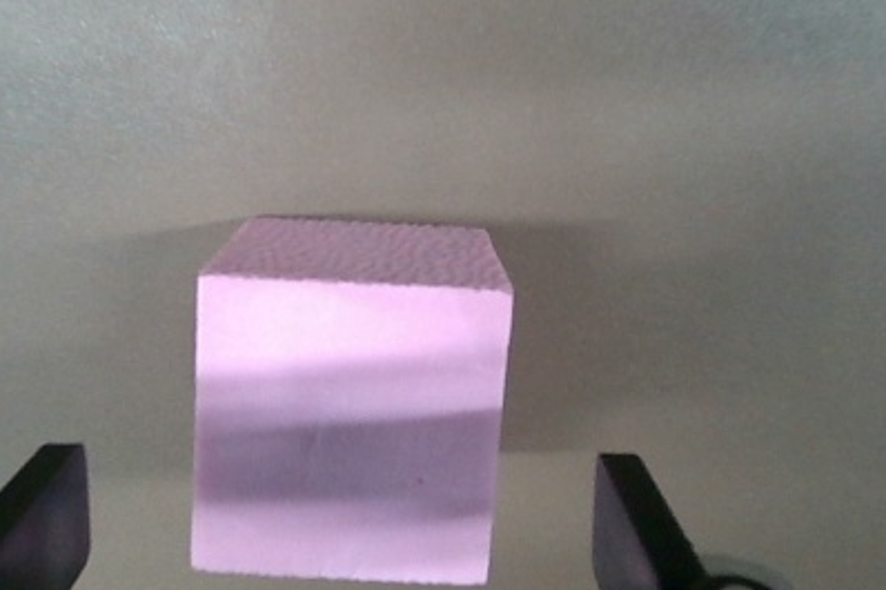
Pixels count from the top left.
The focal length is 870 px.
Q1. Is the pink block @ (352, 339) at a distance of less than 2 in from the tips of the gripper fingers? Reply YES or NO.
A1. YES.

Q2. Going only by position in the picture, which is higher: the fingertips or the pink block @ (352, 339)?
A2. The pink block @ (352, 339).

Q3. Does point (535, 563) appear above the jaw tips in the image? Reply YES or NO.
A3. NO.

